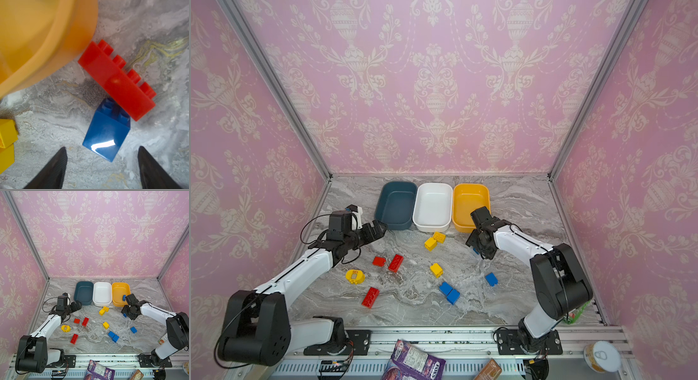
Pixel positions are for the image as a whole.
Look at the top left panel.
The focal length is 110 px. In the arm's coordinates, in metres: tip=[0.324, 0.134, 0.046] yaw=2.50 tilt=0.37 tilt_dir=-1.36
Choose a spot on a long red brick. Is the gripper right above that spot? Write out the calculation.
Long red brick: pixel (116, 80)
Going straight down, the gripper lands at: (101, 149)
Error right in the image ~ 0.012 m
Error up in the image ~ 0.060 m
Image right, in the arm's axes = (cos(yaw), sin(yaw)) = (cos(2.50), sin(2.50)) = (-0.801, 0.598)
Image up, in the arm's axes = (-sin(yaw), cos(yaw)) = (-0.598, -0.801)
Move = error right * image right + error up * image up = 0.012 * (-0.801, 0.598) + 0.060 * (-0.598, -0.801) = (-0.045, -0.041) m
Goal = tip + move = (0.324, 0.134) + (-0.045, -0.041) = (0.279, 0.093) m
Length of the move = sqrt((-0.045)**2 + (-0.041)**2) = 0.061 m
Lined up (within 0.02 m)? 0.061 >= 0.02, so no
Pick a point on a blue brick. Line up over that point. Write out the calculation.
Blue brick: pixel (106, 131)
Going straight down, the gripper lands at: (101, 149)
Error right in the image ~ 0.005 m
Error up in the image ~ 0.017 m
Image right, in the arm's axes = (cos(yaw), sin(yaw)) = (cos(2.50), sin(2.50)) = (-0.801, 0.598)
Image up, in the arm's axes = (-sin(yaw), cos(yaw)) = (-0.598, -0.801)
Move = error right * image right + error up * image up = 0.005 * (-0.801, 0.598) + 0.017 * (-0.598, -0.801) = (-0.014, -0.011) m
Goal = tip + move = (0.324, 0.134) + (-0.014, -0.011) = (0.310, 0.123) m
Length of the move = sqrt((-0.014)**2 + (-0.011)**2) = 0.018 m
Lined up to begin with (within 0.02 m)? 0.018 < 0.02, so yes
